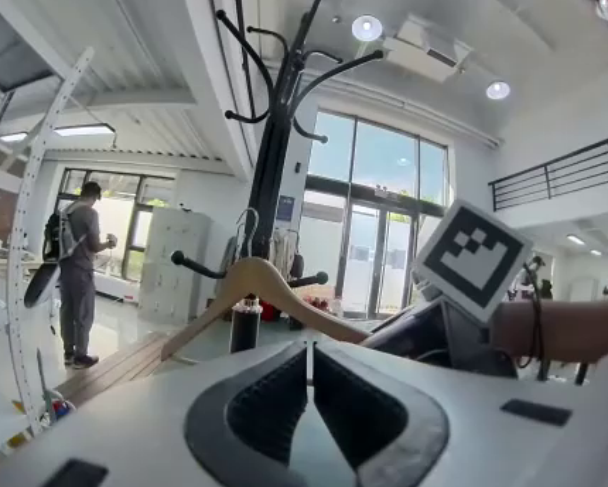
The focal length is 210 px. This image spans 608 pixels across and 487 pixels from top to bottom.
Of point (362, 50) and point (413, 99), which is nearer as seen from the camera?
point (362, 50)

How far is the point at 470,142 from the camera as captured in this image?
4.502 meters

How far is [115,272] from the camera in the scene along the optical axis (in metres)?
3.481

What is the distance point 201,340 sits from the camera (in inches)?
89.04

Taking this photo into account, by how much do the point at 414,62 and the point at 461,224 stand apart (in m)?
5.231

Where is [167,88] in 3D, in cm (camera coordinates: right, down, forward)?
(-154.7, -172.0, 183.5)

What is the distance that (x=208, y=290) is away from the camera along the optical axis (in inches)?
137.98

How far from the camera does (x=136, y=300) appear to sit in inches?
128.66

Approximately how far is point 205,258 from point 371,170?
12.354 feet

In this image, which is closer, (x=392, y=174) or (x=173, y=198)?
(x=173, y=198)

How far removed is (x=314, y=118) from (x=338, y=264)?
118.89 inches

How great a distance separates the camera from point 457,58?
251.8cm

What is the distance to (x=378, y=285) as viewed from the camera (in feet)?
13.898

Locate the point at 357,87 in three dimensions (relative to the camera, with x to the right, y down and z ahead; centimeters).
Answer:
(111.5, -332.2, 382.5)

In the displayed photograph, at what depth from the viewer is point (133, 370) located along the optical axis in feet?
4.722

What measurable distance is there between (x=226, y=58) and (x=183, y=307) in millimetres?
3376

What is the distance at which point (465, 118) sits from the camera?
409.1cm

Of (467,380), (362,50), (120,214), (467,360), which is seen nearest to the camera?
(467,380)

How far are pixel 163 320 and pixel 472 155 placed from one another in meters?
7.772

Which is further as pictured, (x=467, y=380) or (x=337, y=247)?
(x=337, y=247)

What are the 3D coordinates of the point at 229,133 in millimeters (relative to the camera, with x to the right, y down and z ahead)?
(-891, -1299, 2296)

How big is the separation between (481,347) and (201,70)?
2.068 m

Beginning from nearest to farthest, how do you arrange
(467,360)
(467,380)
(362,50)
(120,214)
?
(467,380) < (467,360) < (362,50) < (120,214)
